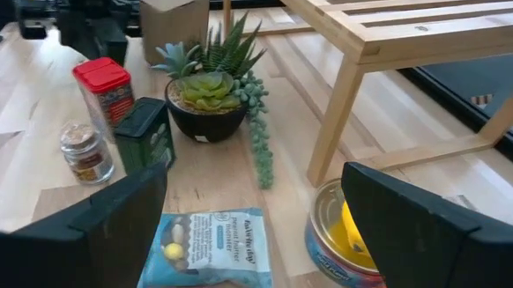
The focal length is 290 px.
left or right: which way should the tiny round jar move to be centred horizontally in the shot? right
Ignoring horizontal offset, is the potted succulent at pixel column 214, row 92 down or up from the blue packet in the frame? up
Locate the tiny round jar first; is the blue packet on its left or right side in the image? right
Is the dark green tin at pixel column 141, row 132 placed to the left of the hand? Write 1 for yes and 0 for no. 1
If I jog the gripper right, will it be heading toward the potted succulent? Write 1 for yes and 0 for no. 0
Ignoring left and right, is the potted succulent up or down from the tiny round jar in the picture? up
Would the fingertips undershoot the level of the blue packet were the gripper moved 7 inches forward along its axis? Write 1 for yes and 0 for no. 0
In the camera image, is the blue packet up or down from the dark green tin at pixel column 141, row 132? down
